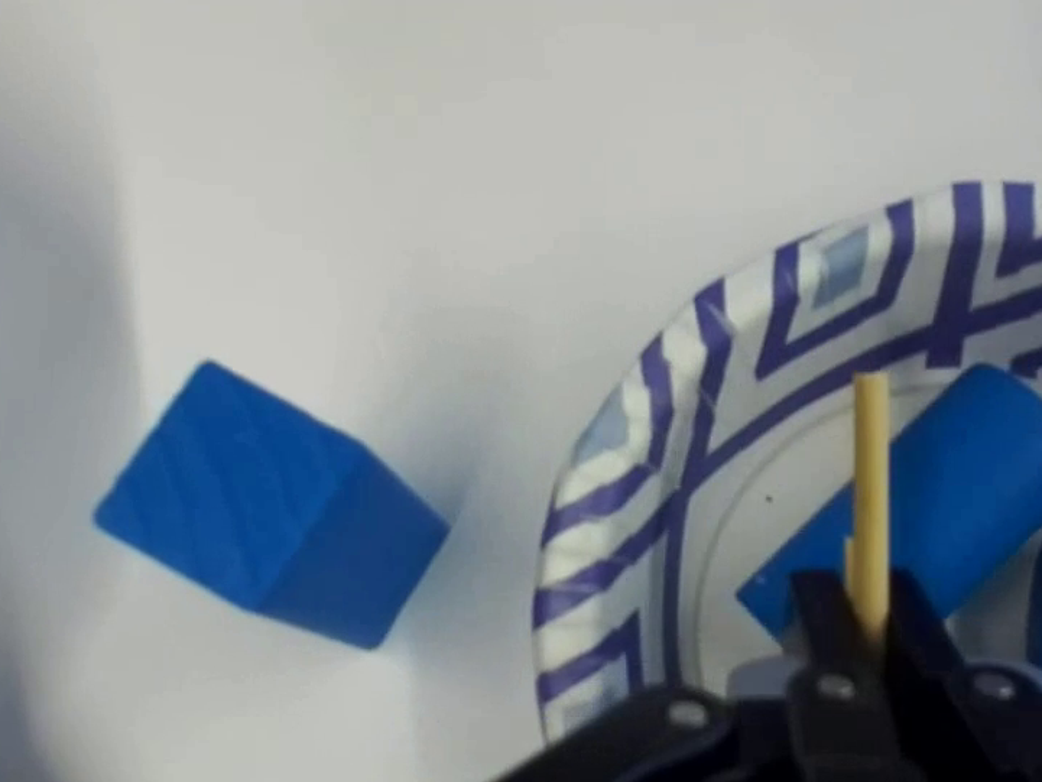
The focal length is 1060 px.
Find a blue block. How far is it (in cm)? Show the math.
Pixel: (253, 496)
Edge pixels: (228, 598), (326, 425)
Apparent span = √((326 - 228)² + (598 - 425)²) = 199 px
True span ≈ 2.8 cm
Depth = focal length · true span / apparent span = 1060 · 2.8 / 199 = 14.9 cm
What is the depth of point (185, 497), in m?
0.151
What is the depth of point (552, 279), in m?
0.219
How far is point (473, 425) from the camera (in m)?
0.212
